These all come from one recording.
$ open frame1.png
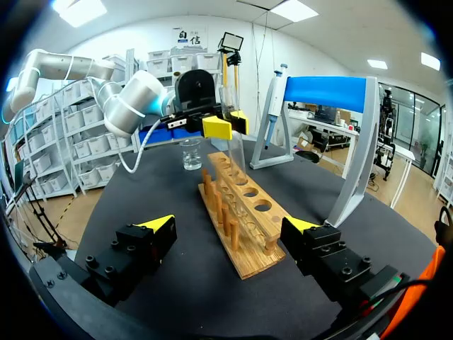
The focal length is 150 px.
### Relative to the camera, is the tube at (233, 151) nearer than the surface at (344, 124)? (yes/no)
Yes

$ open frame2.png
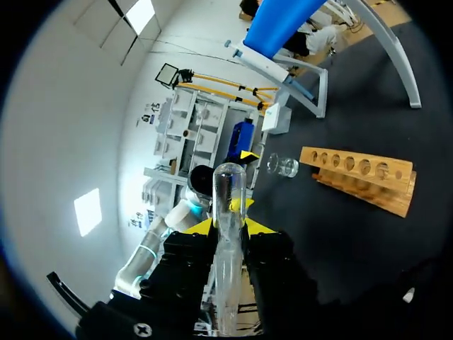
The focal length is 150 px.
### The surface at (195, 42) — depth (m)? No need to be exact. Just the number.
2.0

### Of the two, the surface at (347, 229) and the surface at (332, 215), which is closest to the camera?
surface at (347, 229)

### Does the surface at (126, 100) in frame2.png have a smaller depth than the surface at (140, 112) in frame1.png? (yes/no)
No

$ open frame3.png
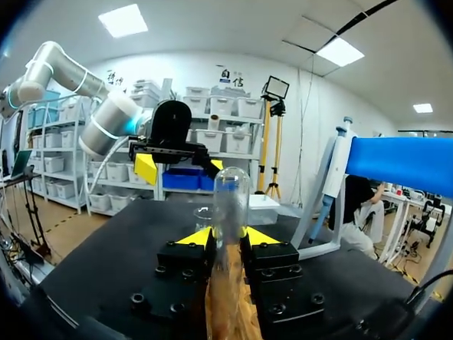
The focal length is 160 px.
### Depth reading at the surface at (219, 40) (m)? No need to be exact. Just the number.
1.9

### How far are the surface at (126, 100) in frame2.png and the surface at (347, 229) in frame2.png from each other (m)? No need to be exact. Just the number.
2.9

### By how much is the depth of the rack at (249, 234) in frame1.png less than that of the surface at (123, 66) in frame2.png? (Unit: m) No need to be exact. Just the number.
1.2

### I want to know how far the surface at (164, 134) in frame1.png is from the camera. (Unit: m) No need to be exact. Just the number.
1.7

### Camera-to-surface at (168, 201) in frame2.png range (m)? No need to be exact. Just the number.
1.9

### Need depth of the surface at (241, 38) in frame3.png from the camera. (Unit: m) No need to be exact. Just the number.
1.8

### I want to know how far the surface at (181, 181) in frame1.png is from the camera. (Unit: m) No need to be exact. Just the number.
0.4

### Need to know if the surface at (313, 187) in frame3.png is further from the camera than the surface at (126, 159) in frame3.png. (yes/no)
No

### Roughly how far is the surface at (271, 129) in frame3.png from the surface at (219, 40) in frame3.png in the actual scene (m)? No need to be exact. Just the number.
1.6

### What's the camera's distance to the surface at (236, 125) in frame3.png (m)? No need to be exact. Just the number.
1.9

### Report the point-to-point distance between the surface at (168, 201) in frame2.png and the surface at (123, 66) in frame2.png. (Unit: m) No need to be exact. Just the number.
2.2

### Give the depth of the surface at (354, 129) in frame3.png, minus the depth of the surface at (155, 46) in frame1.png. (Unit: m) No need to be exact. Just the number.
1.0

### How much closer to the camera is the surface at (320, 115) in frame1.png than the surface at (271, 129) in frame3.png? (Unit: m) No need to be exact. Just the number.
0.5

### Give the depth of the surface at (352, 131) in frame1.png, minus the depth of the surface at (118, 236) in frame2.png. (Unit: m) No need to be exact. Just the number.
-1.1

